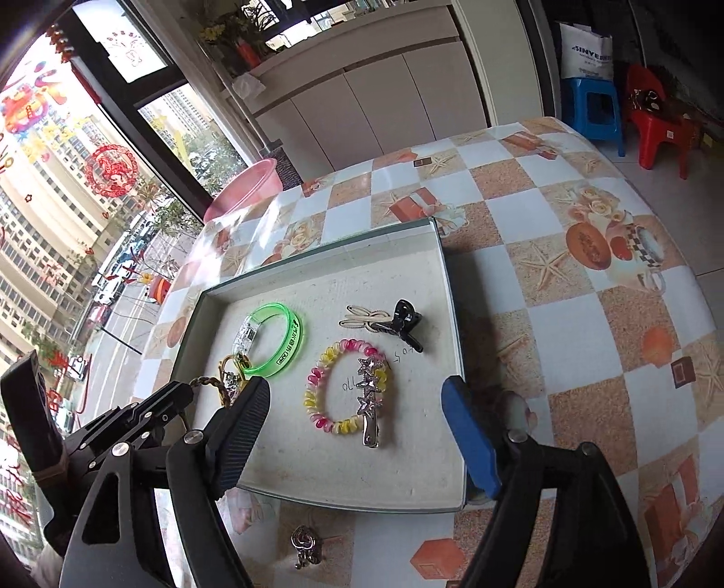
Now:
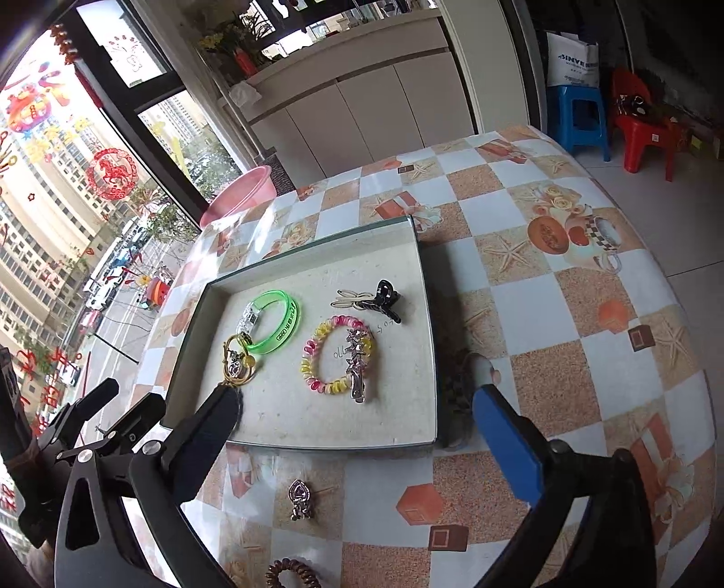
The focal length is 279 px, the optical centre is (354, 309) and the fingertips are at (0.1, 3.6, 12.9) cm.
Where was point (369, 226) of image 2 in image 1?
[384, 230]
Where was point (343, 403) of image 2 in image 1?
[354, 445]
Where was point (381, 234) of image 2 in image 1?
[398, 238]
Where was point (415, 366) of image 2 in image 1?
[439, 406]
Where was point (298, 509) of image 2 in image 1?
[302, 555]
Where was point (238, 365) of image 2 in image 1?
[234, 390]
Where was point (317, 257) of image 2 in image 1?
[324, 264]
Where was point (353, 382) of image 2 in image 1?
[365, 425]
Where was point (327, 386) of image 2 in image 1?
[335, 425]
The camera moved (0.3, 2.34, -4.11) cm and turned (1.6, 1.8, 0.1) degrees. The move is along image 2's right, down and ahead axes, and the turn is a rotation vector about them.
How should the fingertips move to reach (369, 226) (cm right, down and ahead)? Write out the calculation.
Match in image 1: (384, 230)
Lens distortion: small
Without the rotation = (384, 230) rotated by (-1.6, -1.8, -0.1) degrees = (375, 239)
Shift in y = 239 − 226 = 13 px
Pixels from centre = 239 − 309 = -70 px
Depth = (focal length × move down − pixels from centre × move ahead) / shift = (279 × 2.34 − (-70) × (-4.11)) / 13 = (652.86 − 287.7) / 13 = 365.16 / 13 = 28.1 cm
Right of the camera ≈ 1.5 cm
Down from the camera ≈ -8.6 cm
From the fingertips = (right, down, depth) − fingertips = (1.5, -8.6, 28.1) − (0.1, 3.6, 12.9) = (1.4, -12.2, 15.2) cm
If I closed now, would that point be between the fingertips? no
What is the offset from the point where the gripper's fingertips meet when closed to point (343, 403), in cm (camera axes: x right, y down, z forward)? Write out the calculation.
Match in image 1: (354, 445)
Lens distortion: too large to triangulate
Depth by eye ≈ 21.4 cm
Right of the camera ≈ -0.9 cm
Down from the camera ≈ 7.5 cm
From the fingertips = (right, down, depth) − fingertips = (-0.9, 7.5, 21.4) − (0.1, 3.6, 12.9) = (-1.0, 3.9, 8.5) cm
If I closed now, would that point be between the fingertips? no
